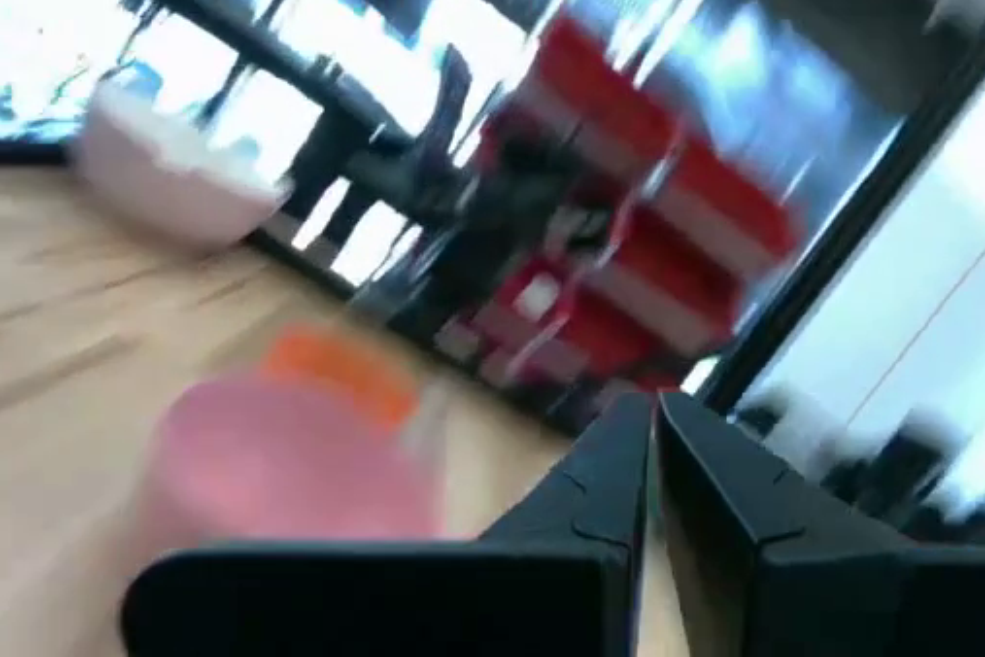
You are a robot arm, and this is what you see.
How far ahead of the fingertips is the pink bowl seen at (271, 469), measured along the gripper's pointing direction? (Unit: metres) It's 0.214 m.
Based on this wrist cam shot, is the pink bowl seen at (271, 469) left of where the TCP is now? Yep.
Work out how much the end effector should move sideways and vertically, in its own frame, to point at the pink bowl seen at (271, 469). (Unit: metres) Shift 0.189 m to the left and 0.153 m down.
